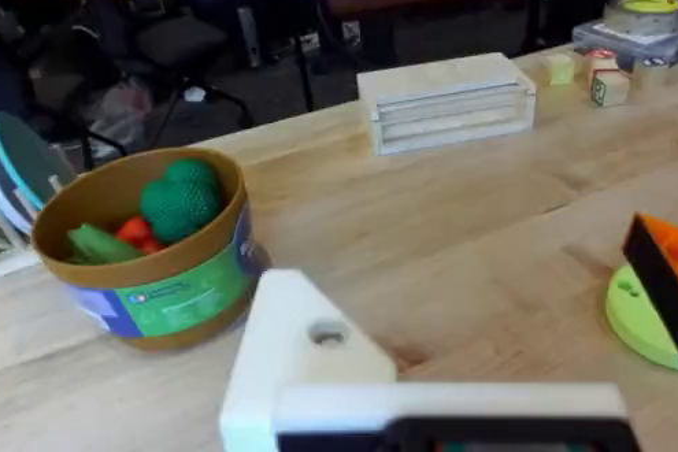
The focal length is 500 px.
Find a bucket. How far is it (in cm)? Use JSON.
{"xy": [162, 299], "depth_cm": 32.0}
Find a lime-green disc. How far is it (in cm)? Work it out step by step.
Position in the image: (632, 314)
Edge pixels: (612, 278), (659, 364)
Apparent span = sqrt((659 - 612)^2 + (364 - 278)^2) = 98 px
Actual span ≈ 6.3 cm
Distance from the camera = focal length * actual span / apparent span = 500 * 6.3 / 98 = 32.1 cm
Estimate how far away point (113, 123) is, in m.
2.513
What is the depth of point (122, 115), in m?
2.555
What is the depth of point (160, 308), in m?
0.325
